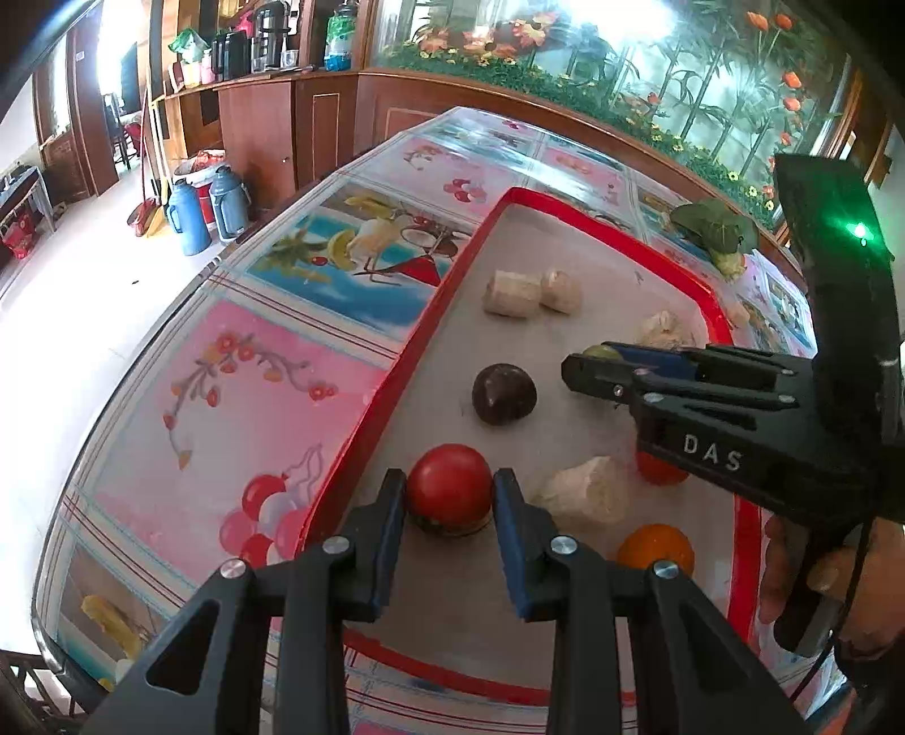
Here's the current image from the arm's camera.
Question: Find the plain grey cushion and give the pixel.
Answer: no plain grey cushion in view

Question: Point to a red tomato, then give the depth in centimeters.
Answer: (449, 486), 10.8 cm

Question: Point to an orange fruit, then give the depth in centimeters.
Answer: (656, 549), 10.5 cm

Question: Locate the dark plum with one point.
Answer: (504, 394)

Question: Locate the red tray and estimate the distance from the camera (centimeters).
Answer: (406, 362), 13.8 cm

